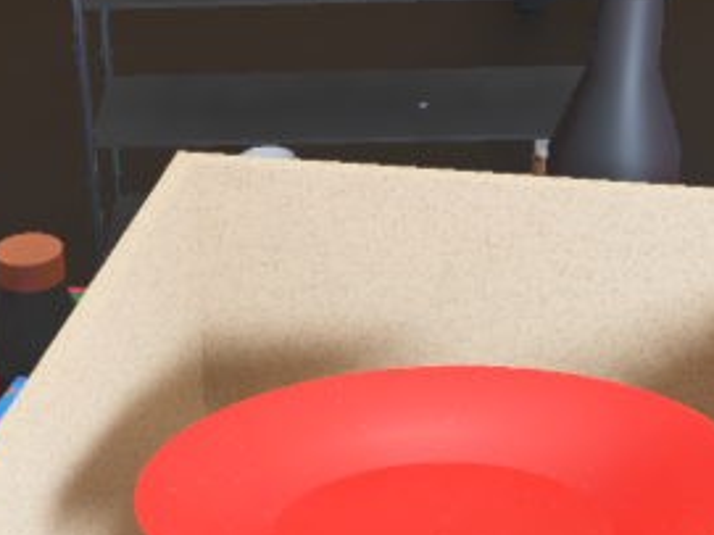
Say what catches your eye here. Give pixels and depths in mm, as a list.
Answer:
- plate (446, 496): 523 mm

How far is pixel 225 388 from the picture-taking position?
0.713 m

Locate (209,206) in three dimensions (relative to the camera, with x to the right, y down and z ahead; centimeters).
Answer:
(-6.3, -2.6, 67.0)

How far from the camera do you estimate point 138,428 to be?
0.612 meters

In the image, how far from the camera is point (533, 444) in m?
0.550

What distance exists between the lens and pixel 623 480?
51.8cm

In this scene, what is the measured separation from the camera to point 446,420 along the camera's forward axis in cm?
56.5

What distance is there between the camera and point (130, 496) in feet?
1.998

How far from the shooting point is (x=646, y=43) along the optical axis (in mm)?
712

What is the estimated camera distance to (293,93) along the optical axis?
2396mm
